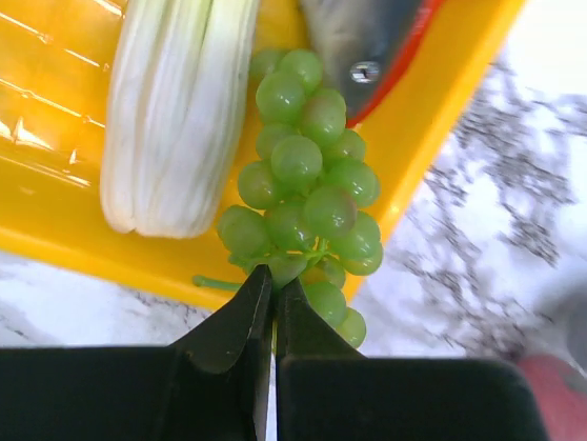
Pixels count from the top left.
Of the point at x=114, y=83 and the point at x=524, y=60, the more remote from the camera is the point at x=524, y=60.
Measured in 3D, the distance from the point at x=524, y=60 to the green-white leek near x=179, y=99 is 220 mm.
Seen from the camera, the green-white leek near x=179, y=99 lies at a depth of 174 mm.
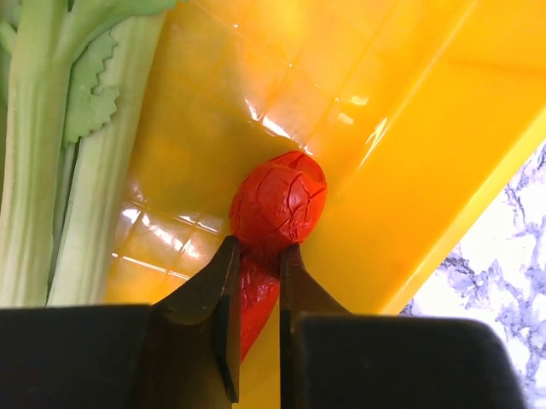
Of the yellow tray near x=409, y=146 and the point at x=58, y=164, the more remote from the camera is the yellow tray near x=409, y=146.
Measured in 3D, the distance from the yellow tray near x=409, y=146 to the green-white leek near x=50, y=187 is 139 mm.
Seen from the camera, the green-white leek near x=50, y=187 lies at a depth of 109 mm.
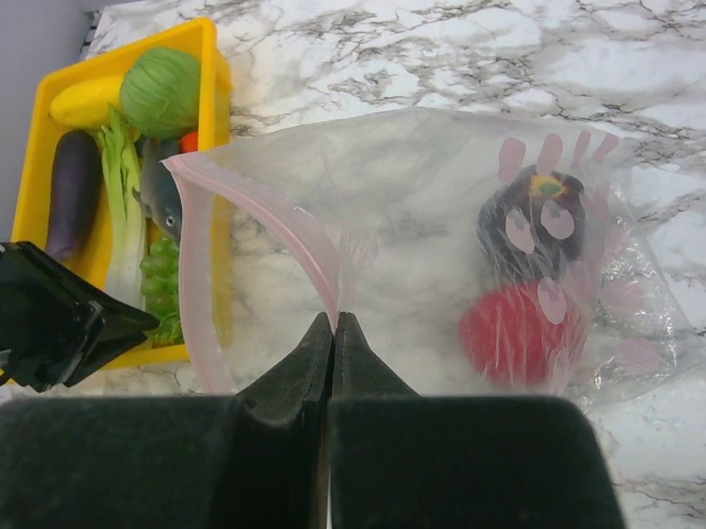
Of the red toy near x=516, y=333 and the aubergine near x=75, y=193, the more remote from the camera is the aubergine.
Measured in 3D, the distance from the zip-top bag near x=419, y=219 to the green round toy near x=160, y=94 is 290 mm.
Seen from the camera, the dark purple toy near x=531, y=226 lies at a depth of 354 mm.
